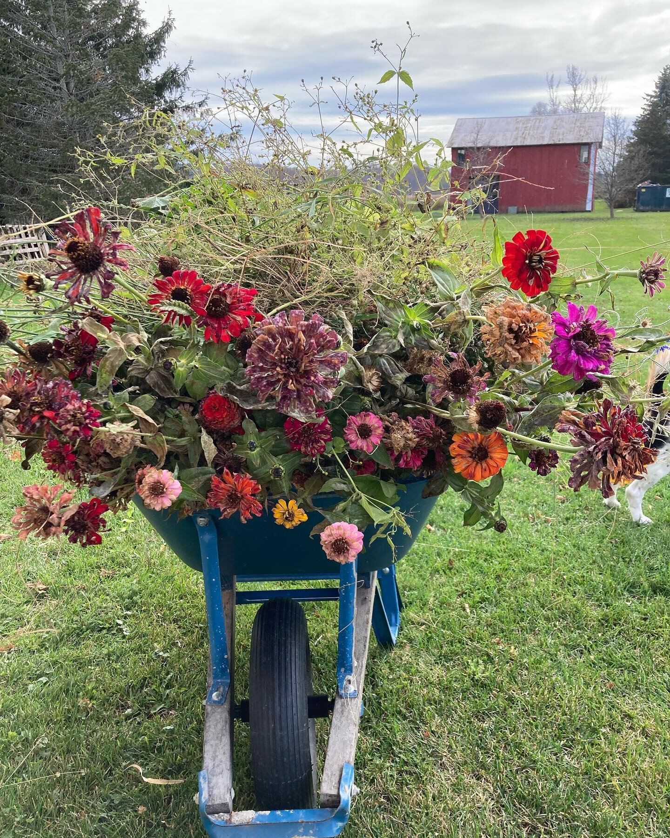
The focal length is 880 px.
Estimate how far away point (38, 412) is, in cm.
116.8
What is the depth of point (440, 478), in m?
1.40
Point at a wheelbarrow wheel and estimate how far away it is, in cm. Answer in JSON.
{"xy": [282, 708], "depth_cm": 154.7}
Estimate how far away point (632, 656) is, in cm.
227.4
